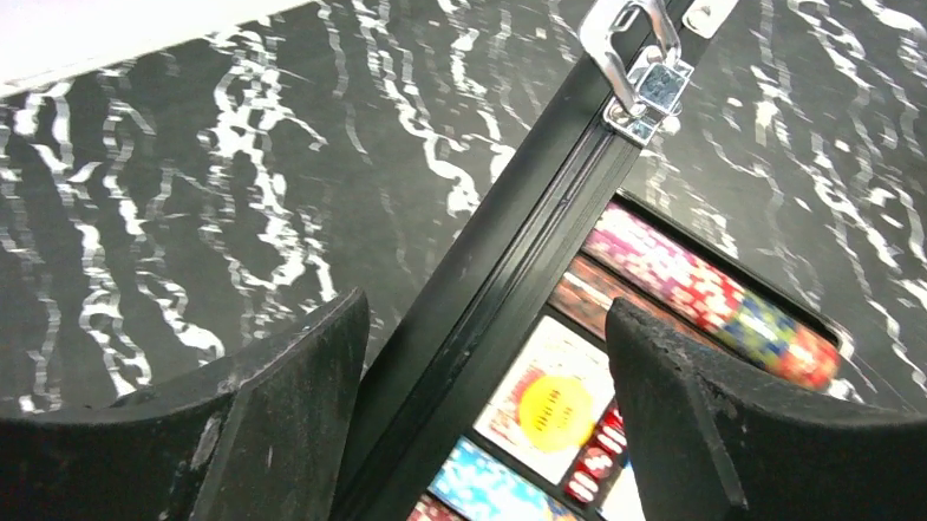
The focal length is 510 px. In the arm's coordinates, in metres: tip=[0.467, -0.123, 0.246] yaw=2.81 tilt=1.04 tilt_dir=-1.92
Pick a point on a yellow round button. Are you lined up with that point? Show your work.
Yellow round button: at (554, 405)
Spot straight below the gripper: (476, 317)
Gap right in the image ~ 0.051 m
Gap up in the image ~ -0.057 m
Image right, in the arm's axes = (cos(yaw), sin(yaw)) = (cos(2.81), sin(2.81)) = (-0.946, 0.326)
Image up, in the arm's axes = (-sin(yaw), cos(yaw)) = (-0.326, -0.946)
Move = gap right * image right + gap up * image up = 0.051 * (-0.946, 0.326) + (-0.057) * (-0.326, -0.946) = (-0.030, 0.071) m
New position = tip + move = (0.467, -0.123) + (-0.030, 0.071) = (0.437, -0.052) m
Distance to move = sqrt((-0.030)**2 + 0.071**2) = 0.077 m
Lined up (within 0.02 m)? 0.077 >= 0.02, so no
